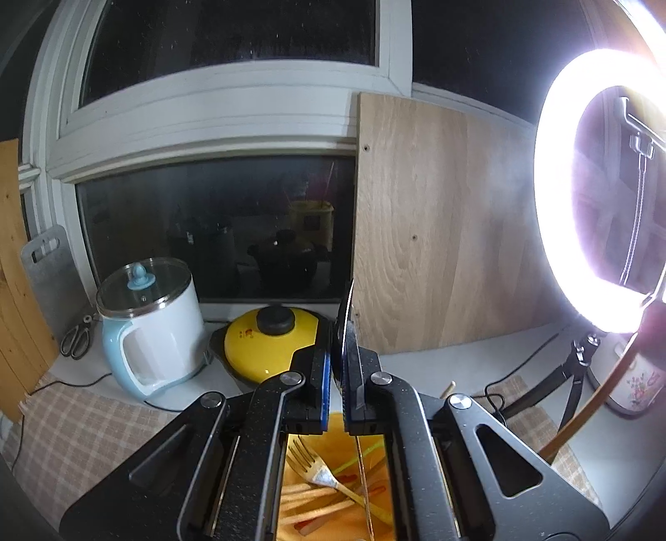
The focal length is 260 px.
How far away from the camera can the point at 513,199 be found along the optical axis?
357mm

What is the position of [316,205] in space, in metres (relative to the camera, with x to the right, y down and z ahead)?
(-0.030, -0.099, 0.430)

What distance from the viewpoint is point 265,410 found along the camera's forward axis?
0.063 meters

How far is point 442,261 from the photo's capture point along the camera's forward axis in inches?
14.71

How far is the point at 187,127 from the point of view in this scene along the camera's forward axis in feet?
0.951

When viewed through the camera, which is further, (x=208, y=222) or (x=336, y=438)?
(x=208, y=222)

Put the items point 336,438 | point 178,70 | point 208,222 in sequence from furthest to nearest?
point 208,222 → point 178,70 → point 336,438

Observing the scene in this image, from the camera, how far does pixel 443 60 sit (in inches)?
12.59

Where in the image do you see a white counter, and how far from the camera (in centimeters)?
(479, 366), 37.7 centimeters

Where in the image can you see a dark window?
(217, 229)

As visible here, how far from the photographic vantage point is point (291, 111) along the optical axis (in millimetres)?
305

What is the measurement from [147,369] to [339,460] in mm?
273

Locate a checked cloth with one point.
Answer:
[83, 437]

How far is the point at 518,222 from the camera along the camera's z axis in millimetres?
371

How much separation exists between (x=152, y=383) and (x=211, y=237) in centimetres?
27.3

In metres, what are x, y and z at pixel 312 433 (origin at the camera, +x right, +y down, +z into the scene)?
(-0.007, 0.052, 0.066)

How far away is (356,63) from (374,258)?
0.990ft

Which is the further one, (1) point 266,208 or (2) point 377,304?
(1) point 266,208

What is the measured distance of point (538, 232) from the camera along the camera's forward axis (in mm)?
383

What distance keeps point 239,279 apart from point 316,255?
0.516 feet
